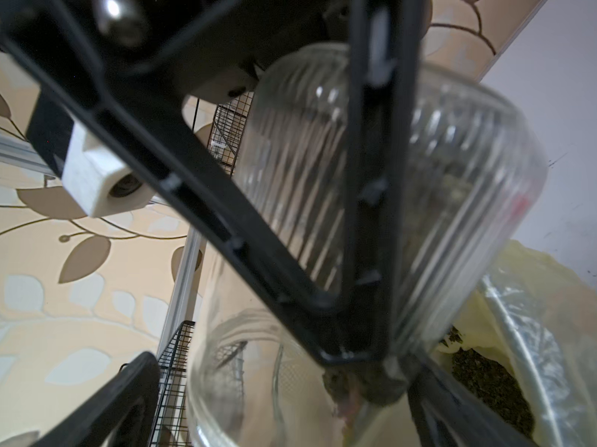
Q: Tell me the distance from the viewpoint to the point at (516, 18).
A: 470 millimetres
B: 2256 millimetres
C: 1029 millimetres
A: A
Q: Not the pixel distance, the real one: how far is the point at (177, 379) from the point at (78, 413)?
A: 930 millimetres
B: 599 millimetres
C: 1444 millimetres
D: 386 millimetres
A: D
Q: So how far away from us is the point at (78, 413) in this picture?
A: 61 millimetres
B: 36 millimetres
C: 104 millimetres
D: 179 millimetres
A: A
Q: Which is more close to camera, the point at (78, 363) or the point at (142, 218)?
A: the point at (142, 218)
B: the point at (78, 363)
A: B
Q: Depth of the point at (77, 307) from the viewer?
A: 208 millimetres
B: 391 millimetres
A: B
